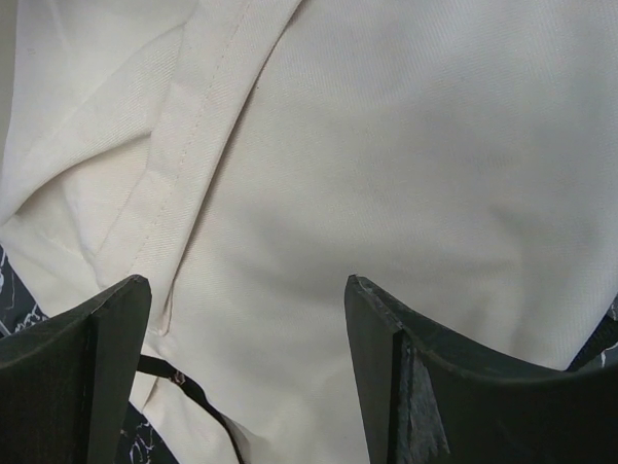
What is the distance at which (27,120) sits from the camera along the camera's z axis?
24.8 cm

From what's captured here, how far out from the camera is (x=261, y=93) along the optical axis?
186mm

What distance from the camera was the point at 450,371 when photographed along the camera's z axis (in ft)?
0.229

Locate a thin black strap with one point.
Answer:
(181,377)

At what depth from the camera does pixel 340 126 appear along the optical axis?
0.174 meters

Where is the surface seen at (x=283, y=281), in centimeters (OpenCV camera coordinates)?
(-1.2, 2.2, 19.5)

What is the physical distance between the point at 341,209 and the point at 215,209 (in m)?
0.063

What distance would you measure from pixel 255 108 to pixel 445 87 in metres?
0.076

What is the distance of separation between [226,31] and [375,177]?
0.087m

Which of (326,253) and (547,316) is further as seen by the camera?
(326,253)

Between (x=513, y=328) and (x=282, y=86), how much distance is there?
0.125m

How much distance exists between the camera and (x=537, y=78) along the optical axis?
152mm

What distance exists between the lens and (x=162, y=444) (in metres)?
0.335

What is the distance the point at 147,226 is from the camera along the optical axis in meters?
0.212

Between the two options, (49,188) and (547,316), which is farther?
(49,188)

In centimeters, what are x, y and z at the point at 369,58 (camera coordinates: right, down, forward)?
(2.3, -6.6, 17.1)

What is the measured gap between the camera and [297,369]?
0.677ft

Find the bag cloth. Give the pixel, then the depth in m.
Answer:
(407, 136), 0.165 m

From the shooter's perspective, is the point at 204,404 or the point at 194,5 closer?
the point at 194,5
